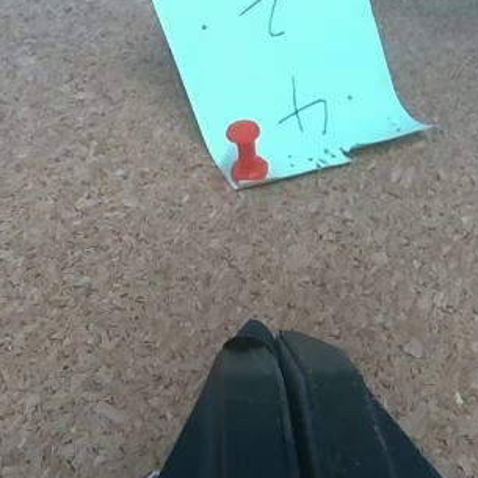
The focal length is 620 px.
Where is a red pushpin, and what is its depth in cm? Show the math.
Location: (249, 152)
Edges: (243, 119), (250, 180)
Span in pixels = √((250 − 243)² + (180 − 119)²) = 61 px
True span ≈ 1.3 cm
Distance from the camera = focal length × true span / span in pixels = 620 × 1.3 / 61 = 13.2 cm
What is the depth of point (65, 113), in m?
0.149
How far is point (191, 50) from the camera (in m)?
0.143
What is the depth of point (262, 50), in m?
0.146
